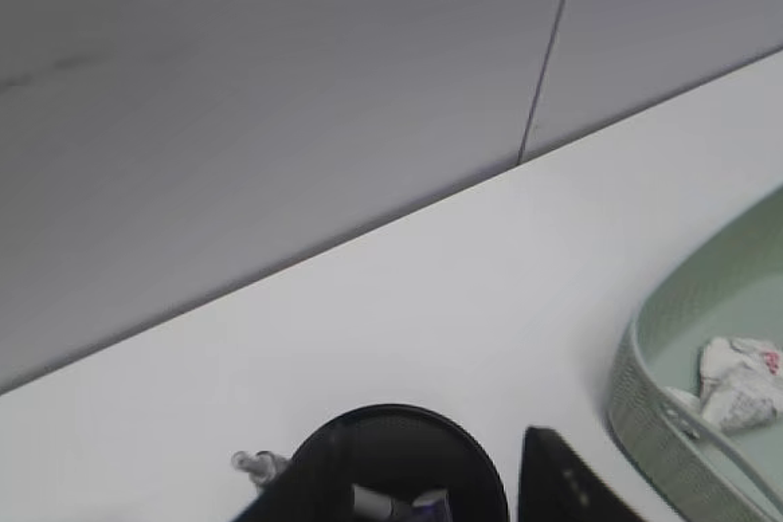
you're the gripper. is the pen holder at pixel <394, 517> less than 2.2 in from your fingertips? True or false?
False
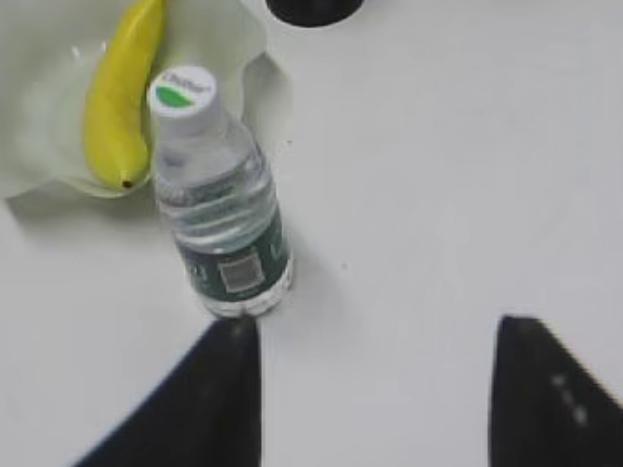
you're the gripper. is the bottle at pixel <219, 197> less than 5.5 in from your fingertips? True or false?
False
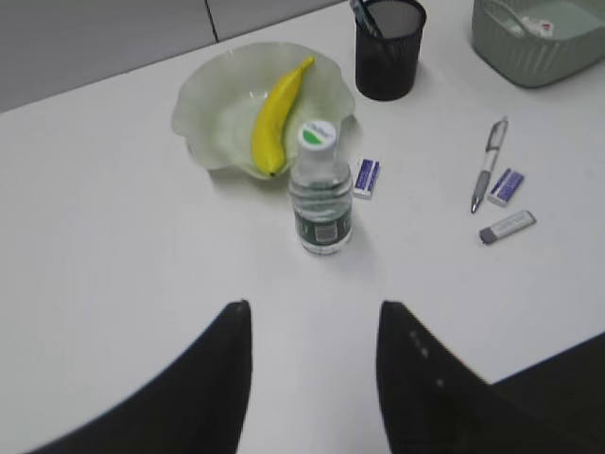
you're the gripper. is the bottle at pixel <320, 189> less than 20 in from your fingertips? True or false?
True
